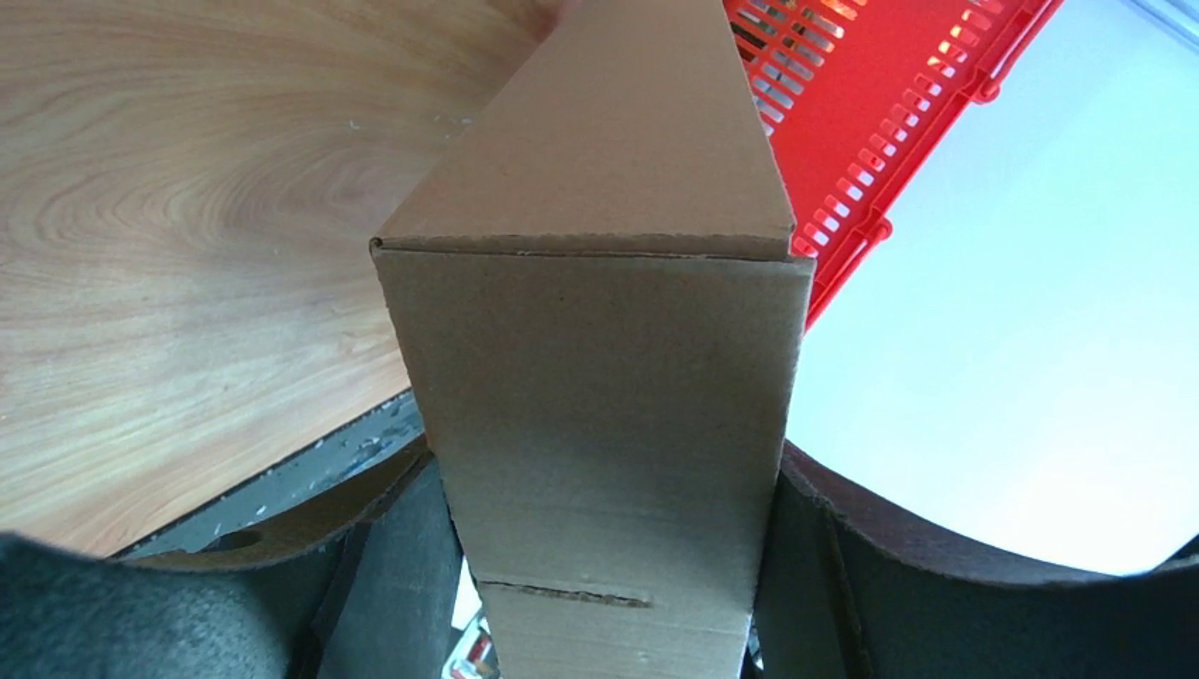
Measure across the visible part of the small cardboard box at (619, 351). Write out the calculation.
Real span ≈ 6.2 cm
Endpoints: (423, 412), (807, 294)
Apparent span = √((807 - 423)² + (412 - 294)²) = 402 px
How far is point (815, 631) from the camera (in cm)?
8.7
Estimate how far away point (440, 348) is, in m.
0.091
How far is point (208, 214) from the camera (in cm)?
17.5
